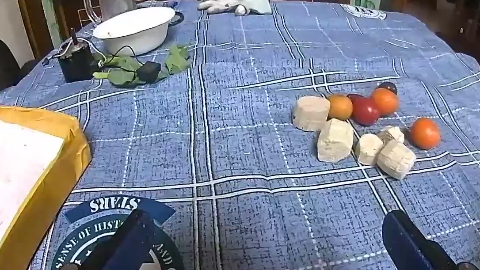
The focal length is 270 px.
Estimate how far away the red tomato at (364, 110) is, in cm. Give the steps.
True size ≈ 3.3 cm
Opposite edges: (364, 96), (366, 126)
Apparent size = √((366 − 364)² + (126 − 96)²) = 30 px
Depth = focal length × true size ÷ apparent size = 270 × 3.3 ÷ 30 = 29.7 cm
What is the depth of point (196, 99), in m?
0.31
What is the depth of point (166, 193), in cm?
21.8
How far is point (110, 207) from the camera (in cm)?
20.0
